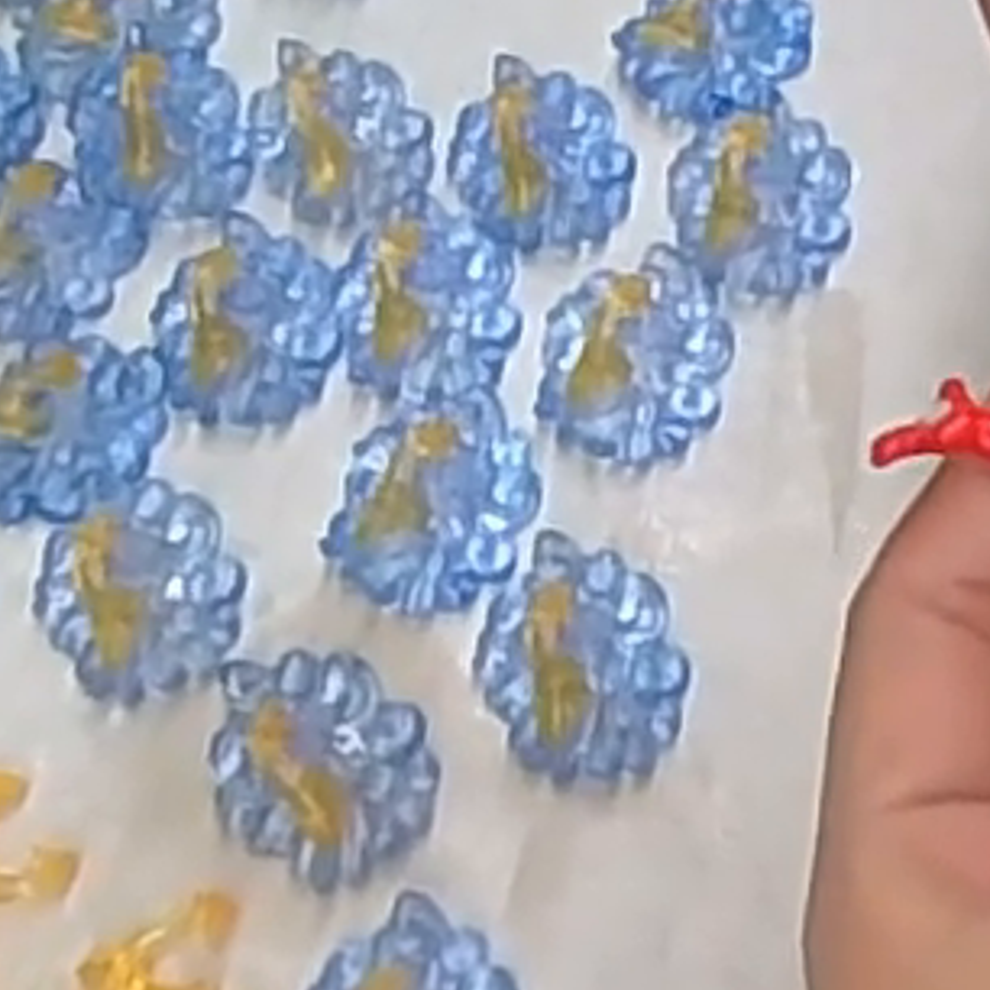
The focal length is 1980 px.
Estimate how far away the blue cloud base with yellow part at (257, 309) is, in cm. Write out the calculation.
Edge pixels: (243, 216), (243, 429)
Actual size ~ 3.6 cm
Apparent size = 429 - 216 = 213 px
Distance from the camera = focal length * actual size / apparent size = 1980 * 3.6 / 213 = 33.5 cm
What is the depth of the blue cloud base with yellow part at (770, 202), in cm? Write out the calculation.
Edge pixels: (775, 101), (774, 301)
Actual size ~ 3.5 cm
Apparent size = sqrt((775 - 774)**2 + (301 - 101)**2) = 200 px
Distance from the camera = focal length * actual size / apparent size = 1980 * 3.5 / 200 = 34.6 cm
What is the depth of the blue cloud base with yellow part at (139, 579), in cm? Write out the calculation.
Edge pixels: (53, 646), (231, 550)
Actual size ~ 3.2 cm
Apparent size = sqrt((231 - 53)**2 + (646 - 550)**2) = 202 px
Distance from the camera = focal length * actual size / apparent size = 1980 * 3.2 / 202 = 31.4 cm
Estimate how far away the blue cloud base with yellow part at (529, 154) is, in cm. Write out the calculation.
Edge pixels: (524, 61), (524, 253)
Actual size ~ 3.4 cm
Apparent size = 253 - 61 = 192 px
Distance from the camera = focal length * actual size / apparent size = 1980 * 3.4 / 192 = 35.1 cm
